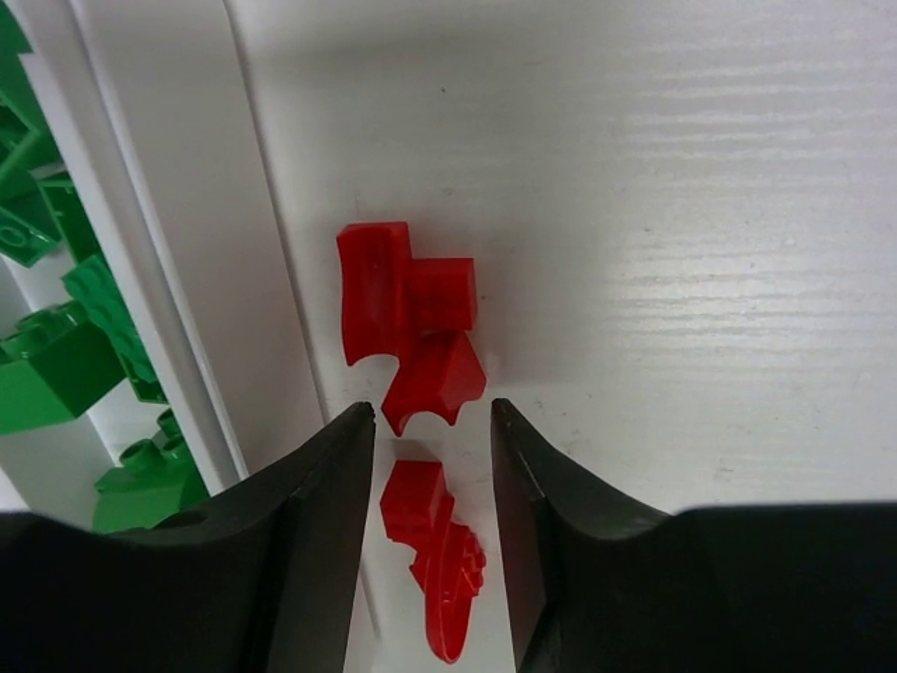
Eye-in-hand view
Direction to move the gripper sideways, toward the green lego near (60, 365): left.
As seen in the photo, from the gripper the green brick near (88, 281) is off to the left.
